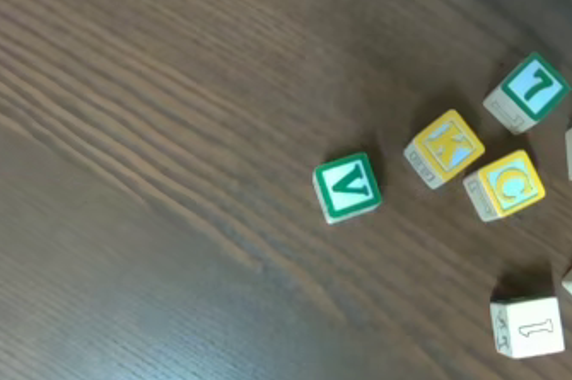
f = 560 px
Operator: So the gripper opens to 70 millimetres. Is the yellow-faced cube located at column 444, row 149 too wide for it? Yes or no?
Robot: No
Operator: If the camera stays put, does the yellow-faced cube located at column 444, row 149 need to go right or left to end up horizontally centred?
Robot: Left
